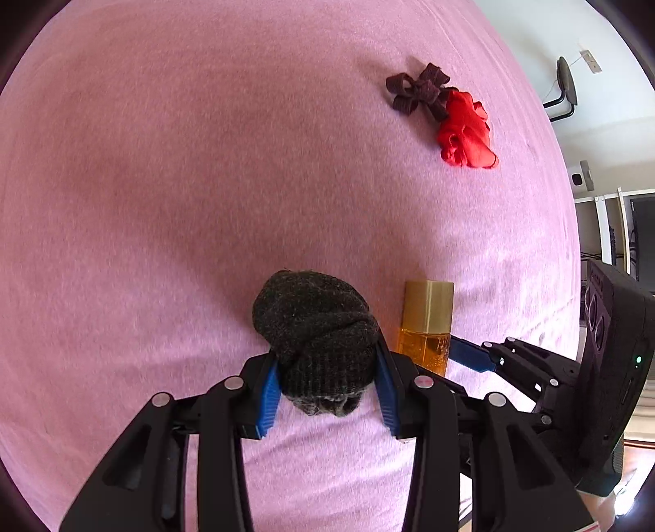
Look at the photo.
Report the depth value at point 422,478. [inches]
1.6

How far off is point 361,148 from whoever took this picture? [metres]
0.156

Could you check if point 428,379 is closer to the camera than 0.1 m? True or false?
true

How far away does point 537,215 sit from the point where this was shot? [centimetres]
27.1

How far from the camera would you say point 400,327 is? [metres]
0.166

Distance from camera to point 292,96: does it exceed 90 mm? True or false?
true

